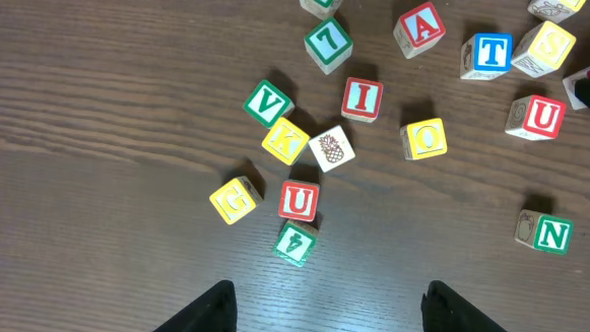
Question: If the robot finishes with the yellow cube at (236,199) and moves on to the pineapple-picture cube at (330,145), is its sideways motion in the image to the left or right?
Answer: Right.

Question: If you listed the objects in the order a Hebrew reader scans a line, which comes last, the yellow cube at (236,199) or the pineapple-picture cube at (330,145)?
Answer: The yellow cube.

